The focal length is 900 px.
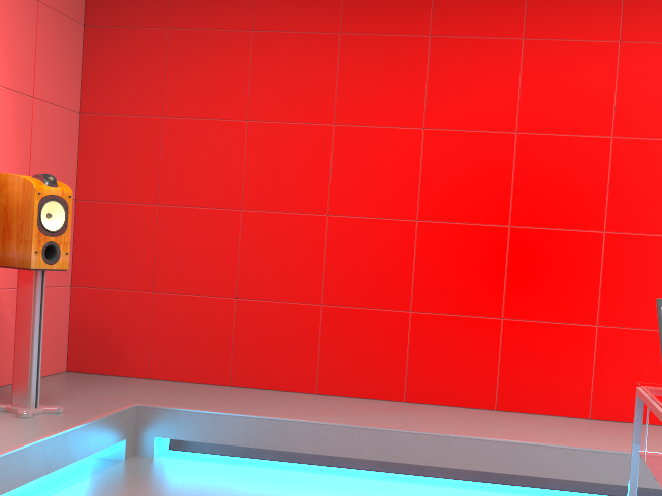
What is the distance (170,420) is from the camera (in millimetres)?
4314

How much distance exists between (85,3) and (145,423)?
98.4 inches

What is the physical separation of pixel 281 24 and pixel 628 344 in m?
2.57

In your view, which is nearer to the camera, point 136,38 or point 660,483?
point 660,483

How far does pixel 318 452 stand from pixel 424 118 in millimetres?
1899

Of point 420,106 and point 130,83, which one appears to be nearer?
point 420,106

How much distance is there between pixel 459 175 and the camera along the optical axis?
15.9ft

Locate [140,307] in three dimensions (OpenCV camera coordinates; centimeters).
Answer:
(-109, 35, 520)

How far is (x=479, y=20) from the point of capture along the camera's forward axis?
191 inches

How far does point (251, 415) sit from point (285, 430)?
180mm

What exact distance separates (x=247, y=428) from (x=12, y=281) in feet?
4.88

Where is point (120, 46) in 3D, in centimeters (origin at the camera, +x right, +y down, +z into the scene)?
(-120, -115, 526)

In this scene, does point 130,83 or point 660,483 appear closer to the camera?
point 660,483

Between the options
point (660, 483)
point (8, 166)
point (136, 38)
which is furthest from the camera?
point (136, 38)

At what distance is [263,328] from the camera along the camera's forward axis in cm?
506

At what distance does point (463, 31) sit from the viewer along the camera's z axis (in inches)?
191

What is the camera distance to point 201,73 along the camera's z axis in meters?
5.15

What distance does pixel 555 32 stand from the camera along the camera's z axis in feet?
15.6

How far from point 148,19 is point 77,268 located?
4.86 feet

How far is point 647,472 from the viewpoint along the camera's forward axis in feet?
12.6

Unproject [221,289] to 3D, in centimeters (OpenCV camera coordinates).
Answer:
(-62, 24, 511)

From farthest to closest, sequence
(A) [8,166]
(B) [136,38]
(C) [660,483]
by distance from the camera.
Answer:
1. (B) [136,38]
2. (A) [8,166]
3. (C) [660,483]

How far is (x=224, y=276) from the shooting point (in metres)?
5.11
